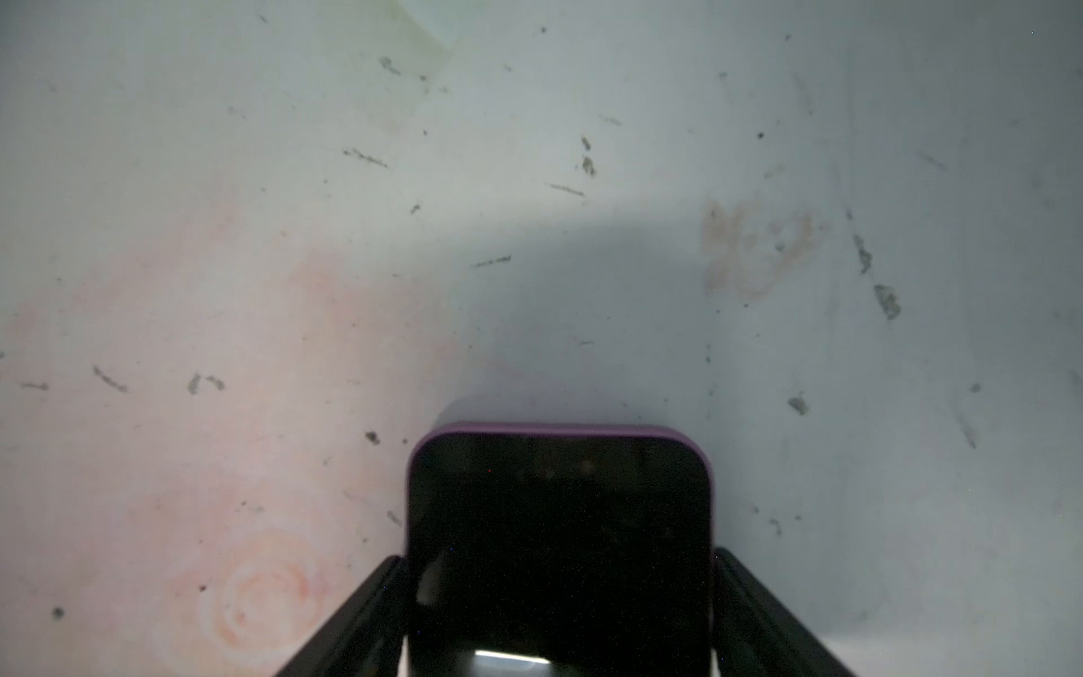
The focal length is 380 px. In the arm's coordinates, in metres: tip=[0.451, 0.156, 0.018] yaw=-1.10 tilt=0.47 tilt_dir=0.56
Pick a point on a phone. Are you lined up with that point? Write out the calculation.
Phone: pixel (560, 515)
Going straight down, the gripper lands at: (546, 571)
Offset right in the image: about 0.004 m
Offset up in the image: about 0.016 m
Image right, in the arm's axes = (cos(yaw), sin(yaw)) = (cos(-1.10), sin(-1.10)) = (0.454, -0.891)
Image up, in the arm's axes = (-sin(yaw), cos(yaw)) = (0.891, 0.454)
Move = offset right * image right + offset up * image up = 0.004 * (0.454, -0.891) + 0.016 * (0.891, 0.454) = (0.016, 0.004) m
Goal = tip + move = (0.451, 0.156) + (0.016, 0.004) = (0.467, 0.160) m
Length of the move = sqrt(0.016^2 + 0.004^2) = 0.016 m
Lined up (within 0.02 m)? 0.016 < 0.02, so yes
